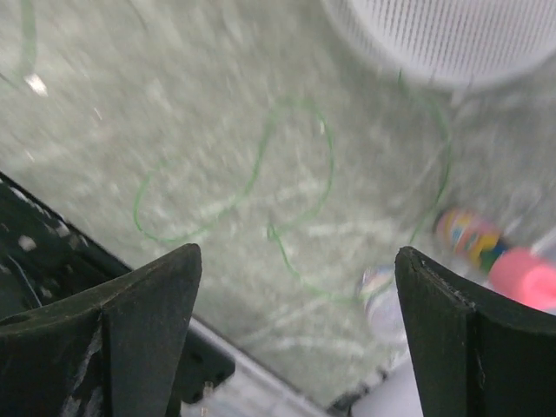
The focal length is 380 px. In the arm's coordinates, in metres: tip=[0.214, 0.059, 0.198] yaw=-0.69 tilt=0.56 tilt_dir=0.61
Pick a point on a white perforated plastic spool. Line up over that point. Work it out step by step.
White perforated plastic spool: at (460, 43)
Where the gripper would land: (270, 158)
Gap right in the image ≈ 0.128 m
Gap up in the image ≈ 0.087 m
Image right, in the arm's axes = (cos(yaw), sin(yaw)) = (cos(-0.69), sin(-0.69)) = (0.771, -0.637)
Image up, in the arm's axes = (-sin(yaw), cos(yaw)) = (0.637, 0.771)
Move = gap right × image right + gap up × image up = 0.128 × (0.771, -0.637) + 0.087 × (0.637, 0.771) = (0.154, -0.014) m
Target = tip + move = (0.214, 0.059) + (0.154, -0.014) = (0.368, 0.045) m
Length of the move = √(0.154² + (-0.014)²) = 0.155 m
Lined up before moving (within 0.02 m)? 0.155 ≥ 0.02, so no
